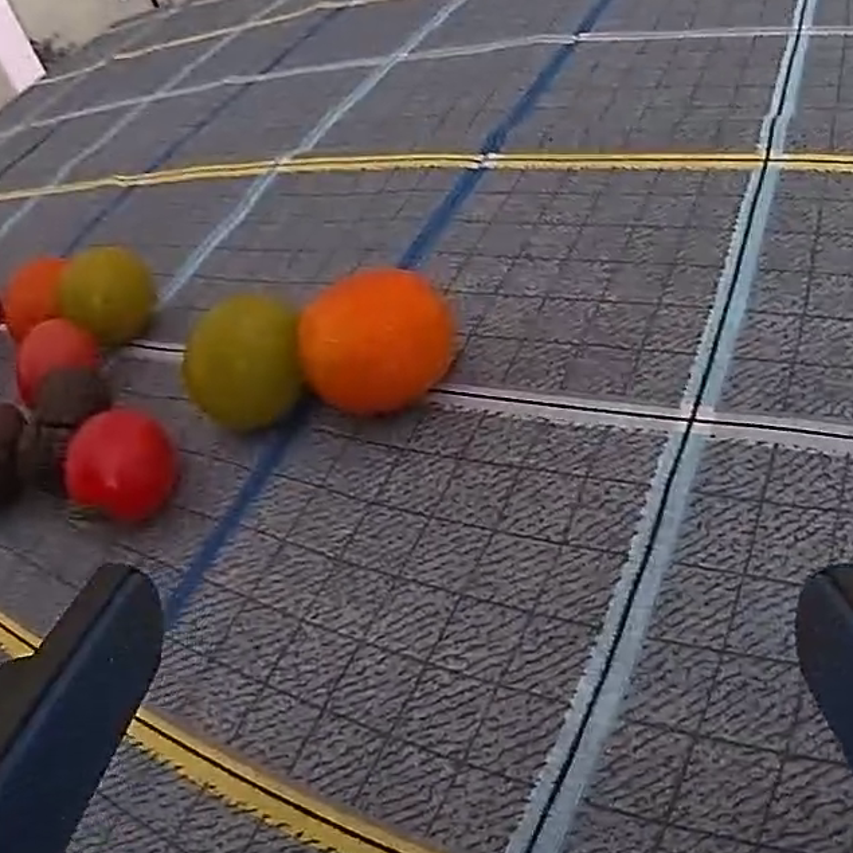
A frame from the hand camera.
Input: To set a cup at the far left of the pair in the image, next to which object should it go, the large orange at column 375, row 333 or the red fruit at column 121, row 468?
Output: The red fruit
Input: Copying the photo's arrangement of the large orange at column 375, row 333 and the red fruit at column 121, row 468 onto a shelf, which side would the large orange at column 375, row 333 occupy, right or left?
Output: Right
